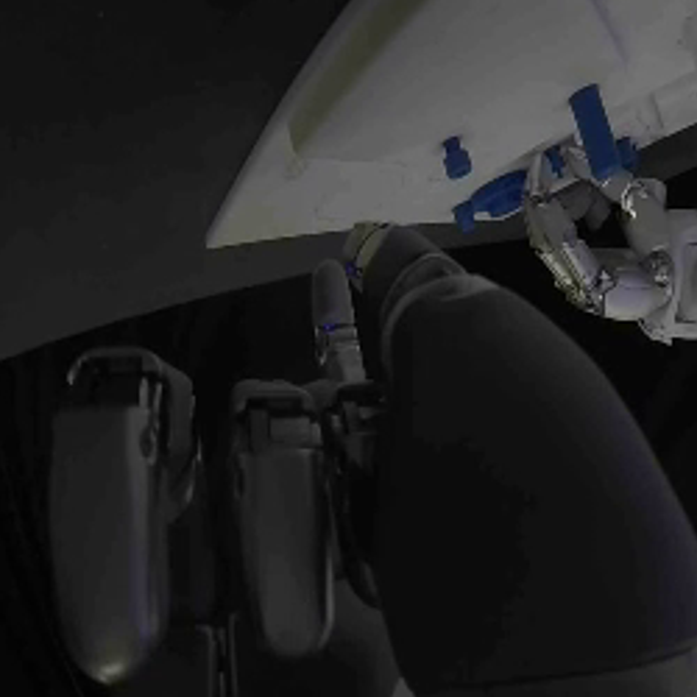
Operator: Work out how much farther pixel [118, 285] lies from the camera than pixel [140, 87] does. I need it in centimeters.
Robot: About 11.9 cm
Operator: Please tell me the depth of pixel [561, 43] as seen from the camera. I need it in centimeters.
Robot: About 10.2 cm
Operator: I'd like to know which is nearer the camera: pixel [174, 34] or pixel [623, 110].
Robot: Pixel [174, 34]
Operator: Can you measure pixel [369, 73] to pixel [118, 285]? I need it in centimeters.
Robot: About 19.5 cm
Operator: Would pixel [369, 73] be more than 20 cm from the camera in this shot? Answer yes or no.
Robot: No
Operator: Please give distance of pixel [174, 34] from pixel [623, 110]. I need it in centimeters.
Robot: About 27.2 cm
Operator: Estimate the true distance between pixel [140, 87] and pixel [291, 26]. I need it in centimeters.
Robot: About 4.9 cm
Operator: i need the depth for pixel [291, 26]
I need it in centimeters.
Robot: About 9.8 cm
